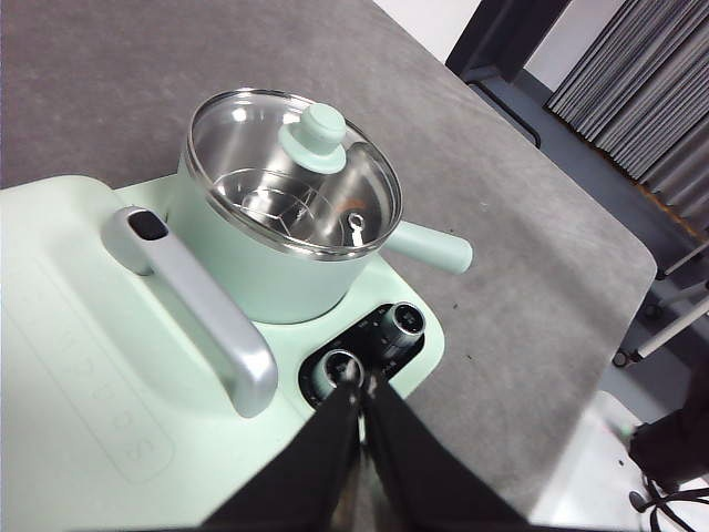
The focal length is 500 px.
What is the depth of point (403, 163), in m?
0.697
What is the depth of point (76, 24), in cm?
57.6
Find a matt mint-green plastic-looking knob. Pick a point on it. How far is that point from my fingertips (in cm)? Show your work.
Where the fingertips would meet: at (366, 387), depth ≈ 12.3 cm
Matt mint-green plastic-looking knob: at (311, 141), depth ≈ 32.5 cm
Ahead = object depth - fingertip depth = 32.5 - 12.3 = 20.2 cm
Right of the fingertips ≈ -3.4 cm
Down from the fingertips ≈ -11.1 cm
Total distance = √(ahead² + right² + down²) = √(20.2² + (-3.4)² + (-11.1)²) = 23.3 cm
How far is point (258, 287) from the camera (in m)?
0.335
